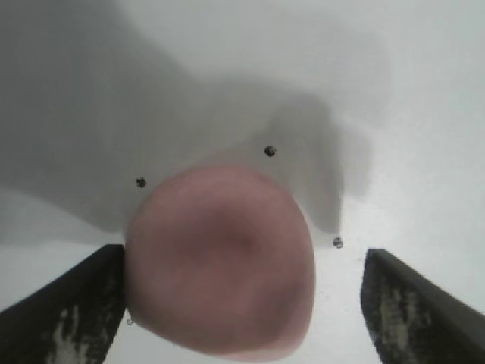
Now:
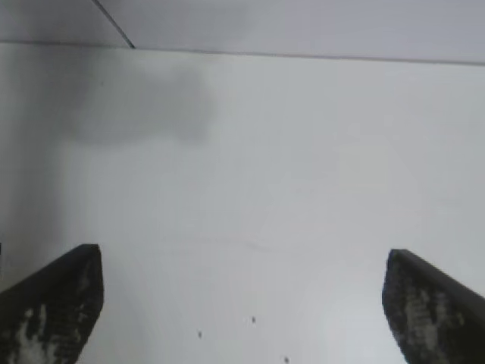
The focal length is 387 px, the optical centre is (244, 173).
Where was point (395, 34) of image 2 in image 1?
out of view
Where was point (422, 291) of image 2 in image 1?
on the gripper
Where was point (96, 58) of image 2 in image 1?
out of view
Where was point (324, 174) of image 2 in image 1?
out of view
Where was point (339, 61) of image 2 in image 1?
out of view
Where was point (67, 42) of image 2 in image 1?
out of view
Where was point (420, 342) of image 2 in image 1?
on the gripper
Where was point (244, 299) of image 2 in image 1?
[244, 92]
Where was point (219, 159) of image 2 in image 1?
out of view
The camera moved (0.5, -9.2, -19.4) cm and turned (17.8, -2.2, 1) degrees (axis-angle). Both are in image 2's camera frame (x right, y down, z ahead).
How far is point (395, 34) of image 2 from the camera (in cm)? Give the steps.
Match in image 1: out of view, so can't triangulate
Estimated depth ≈ 30.1 cm
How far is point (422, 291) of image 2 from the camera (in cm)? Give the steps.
Match in image 1: it moves with the camera, so can't triangulate
Estimated depth ≈ 10.0 cm
